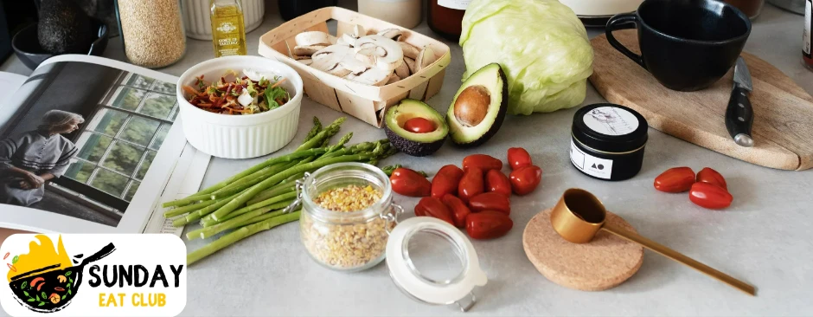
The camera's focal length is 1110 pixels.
Query: the depth at the pile of red tomato @ (471,192)?
Result: From the lens, the pile of red tomato @ (471,192) is about 106.9 centimetres away.
Query: What's the white container @ (240,126)'s width?
Result: To fit around the white container @ (240,126), the fingers should spread 12.1 centimetres.
Query: What would a ruler say the wooden mushroom basket @ (357,61) is, lengthwise?
Result: Along its longest axis, the wooden mushroom basket @ (357,61) measures 20.1 centimetres.
Query: Can you estimate how long the pile of red tomato @ (471,192) is?
Result: The object referred to as the pile of red tomato @ (471,192) is roughly 13.9 centimetres long.
